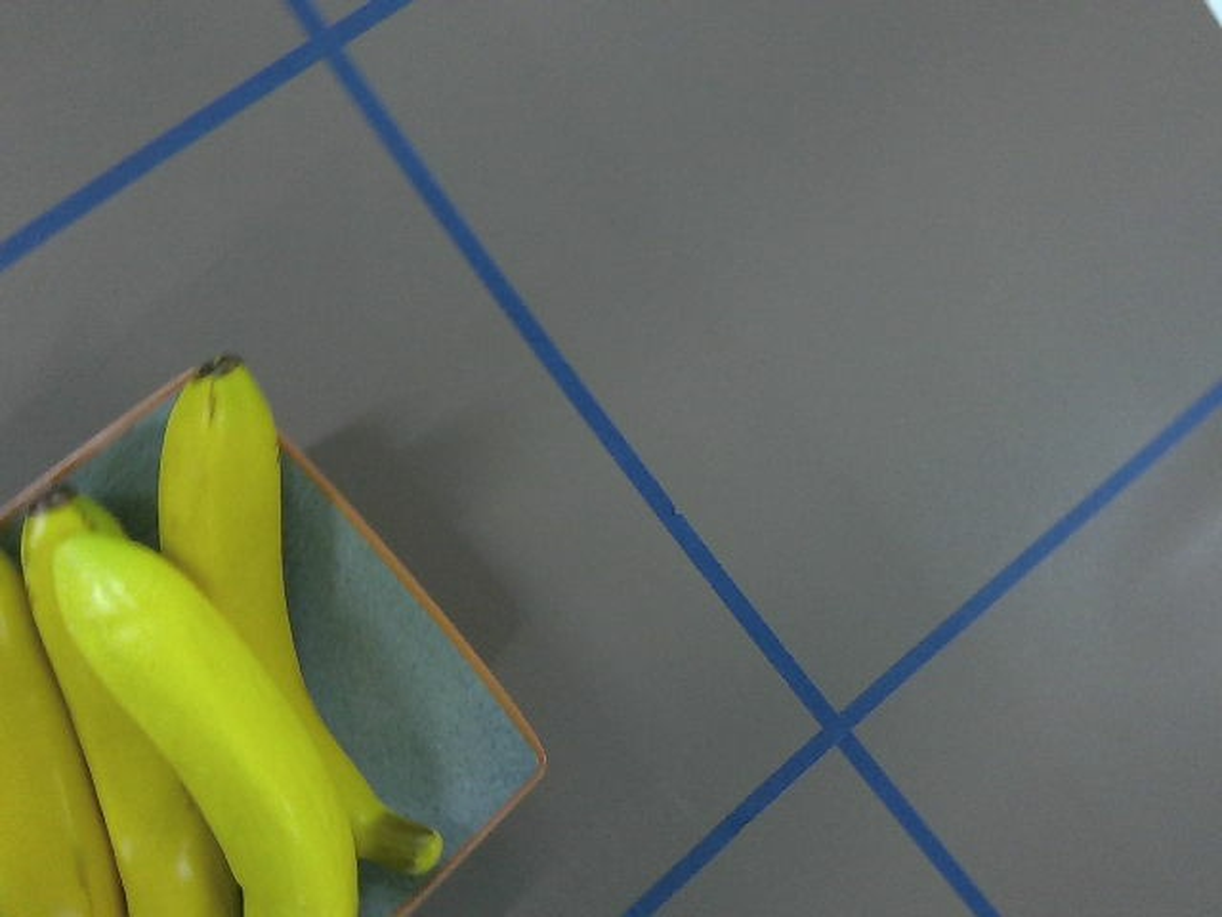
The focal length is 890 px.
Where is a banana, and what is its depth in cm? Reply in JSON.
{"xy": [218, 486], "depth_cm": 31.3}
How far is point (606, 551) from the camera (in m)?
0.421
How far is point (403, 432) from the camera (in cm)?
40.9
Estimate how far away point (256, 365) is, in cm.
40.0
